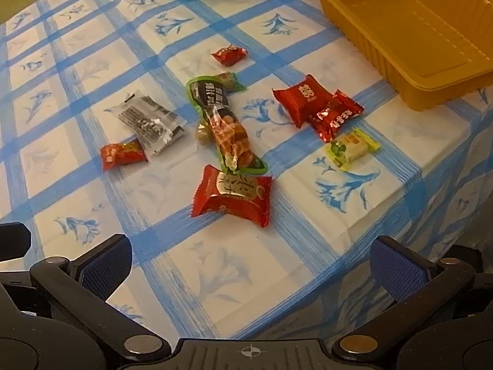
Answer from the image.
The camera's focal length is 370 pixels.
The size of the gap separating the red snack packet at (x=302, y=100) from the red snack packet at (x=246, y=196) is 6.2 centimeters.
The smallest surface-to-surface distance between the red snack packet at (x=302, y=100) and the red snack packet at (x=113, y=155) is 14.1 centimeters.
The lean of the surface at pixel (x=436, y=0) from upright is 17°.
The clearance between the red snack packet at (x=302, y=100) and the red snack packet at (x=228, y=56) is 9.6 centimeters.
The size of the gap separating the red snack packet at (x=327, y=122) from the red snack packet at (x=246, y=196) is 6.8 centimeters.
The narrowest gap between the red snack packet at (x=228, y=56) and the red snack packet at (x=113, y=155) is 13.3 centimeters.
